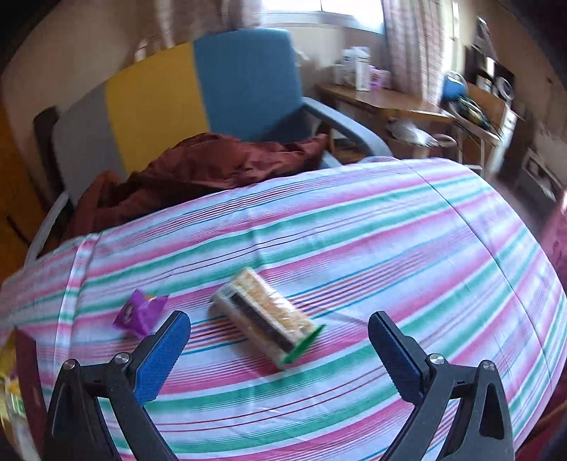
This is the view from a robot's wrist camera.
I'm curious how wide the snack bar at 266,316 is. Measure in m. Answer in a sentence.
Edge to edge, the snack bar at 266,316 spans 0.050 meters.
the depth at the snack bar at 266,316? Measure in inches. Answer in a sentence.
The camera is separated from the snack bar at 266,316 by 7.4 inches.
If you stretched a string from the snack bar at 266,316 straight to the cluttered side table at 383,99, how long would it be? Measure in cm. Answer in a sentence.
In the real scene, the snack bar at 266,316 and the cluttered side table at 383,99 are separated by 94.7 centimeters, point to point.
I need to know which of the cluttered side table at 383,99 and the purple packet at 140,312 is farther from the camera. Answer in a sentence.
Between the cluttered side table at 383,99 and the purple packet at 140,312, the one lying at greater depth is the cluttered side table.
